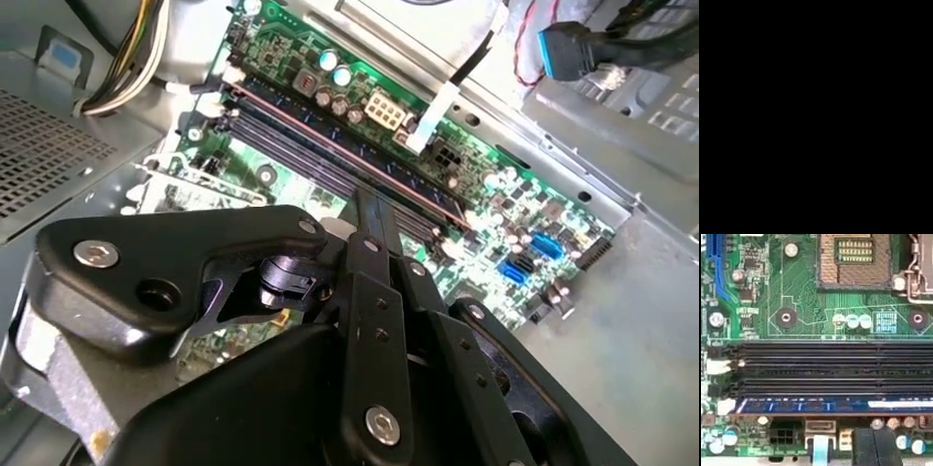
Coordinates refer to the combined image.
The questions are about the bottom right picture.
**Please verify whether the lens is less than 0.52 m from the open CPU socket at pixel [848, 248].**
yes

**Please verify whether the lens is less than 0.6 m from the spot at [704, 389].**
yes

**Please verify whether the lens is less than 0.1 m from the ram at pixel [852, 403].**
no

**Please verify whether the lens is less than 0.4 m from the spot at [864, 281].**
yes

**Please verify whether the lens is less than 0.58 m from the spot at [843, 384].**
yes

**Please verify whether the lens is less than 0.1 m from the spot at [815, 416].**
no

